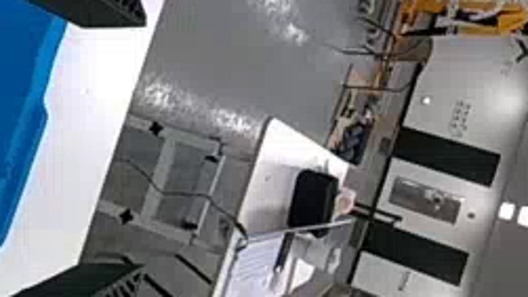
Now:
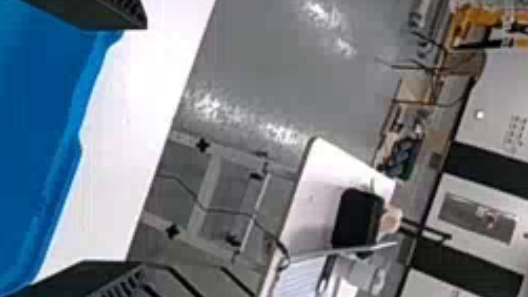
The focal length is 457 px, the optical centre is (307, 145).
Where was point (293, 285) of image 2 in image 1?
[251, 265]
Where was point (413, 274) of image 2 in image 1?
[365, 257]
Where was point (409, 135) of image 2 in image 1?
[359, 120]
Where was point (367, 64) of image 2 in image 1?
[317, 49]
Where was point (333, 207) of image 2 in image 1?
[289, 188]
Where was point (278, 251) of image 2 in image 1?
[236, 231]
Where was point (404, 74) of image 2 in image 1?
[354, 60]
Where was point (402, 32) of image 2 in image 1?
[352, 18]
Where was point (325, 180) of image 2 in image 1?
[281, 161]
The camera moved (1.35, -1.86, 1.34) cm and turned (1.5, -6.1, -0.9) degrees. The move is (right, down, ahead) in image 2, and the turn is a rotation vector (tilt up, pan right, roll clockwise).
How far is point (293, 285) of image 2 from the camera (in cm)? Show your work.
In image 1: (251, 265)
Lens distortion: small
With the camera's turn undone = (251, 265) rotated by (-1.5, 6.1, 0.9) degrees = (298, 276)
Parallax in y = 276 - 285 = -9 px, too small to triangulate
Depth: about 129.1 cm
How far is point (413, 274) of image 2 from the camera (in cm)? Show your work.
In image 1: (365, 257)
Lens distortion: small
With the camera's turn undone = (365, 257) rotated by (-1.5, 6.1, 0.9) degrees = (414, 273)
Parallax in x = 414 - 413 = 1 px, too small to triangulate
Depth: about 901.6 cm
